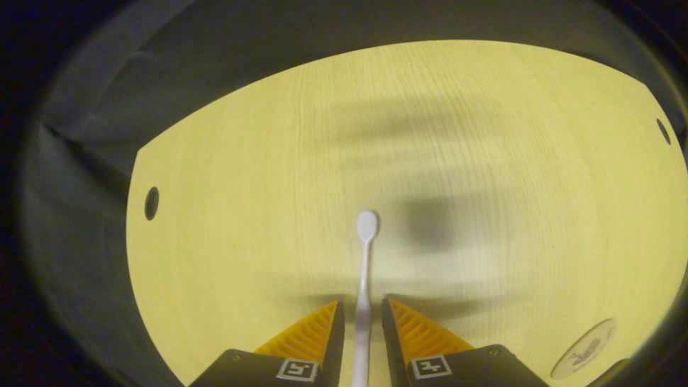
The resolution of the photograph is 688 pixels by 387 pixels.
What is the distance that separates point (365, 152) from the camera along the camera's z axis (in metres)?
0.20

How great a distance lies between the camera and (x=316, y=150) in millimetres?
217

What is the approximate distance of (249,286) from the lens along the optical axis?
0.21m

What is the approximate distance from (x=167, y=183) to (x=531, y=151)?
46.9 centimetres

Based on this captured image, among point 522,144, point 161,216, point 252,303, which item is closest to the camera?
point 522,144

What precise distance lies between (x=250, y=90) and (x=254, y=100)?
30 mm

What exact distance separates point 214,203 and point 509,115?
0.33 m

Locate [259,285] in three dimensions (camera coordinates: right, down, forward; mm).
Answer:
(-85, 100, 205)

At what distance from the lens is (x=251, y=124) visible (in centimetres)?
25.2

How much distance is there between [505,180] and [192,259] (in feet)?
1.18

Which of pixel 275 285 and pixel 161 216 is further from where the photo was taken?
pixel 161 216

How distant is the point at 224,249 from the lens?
8.99 inches

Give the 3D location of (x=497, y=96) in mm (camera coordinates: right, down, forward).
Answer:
(150, -117, 180)

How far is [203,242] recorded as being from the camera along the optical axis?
0.794 feet

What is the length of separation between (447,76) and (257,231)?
26.4 centimetres

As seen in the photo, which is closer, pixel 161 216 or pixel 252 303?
pixel 252 303

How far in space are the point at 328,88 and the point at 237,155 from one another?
13.2cm

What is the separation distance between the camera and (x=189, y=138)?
291mm

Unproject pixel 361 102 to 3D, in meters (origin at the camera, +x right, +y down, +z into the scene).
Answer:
(0.016, -0.103, 0.216)

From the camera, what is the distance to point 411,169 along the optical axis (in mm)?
188

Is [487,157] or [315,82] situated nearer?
[487,157]

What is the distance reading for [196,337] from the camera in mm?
222

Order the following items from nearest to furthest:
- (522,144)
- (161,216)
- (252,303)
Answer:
(522,144) → (252,303) → (161,216)
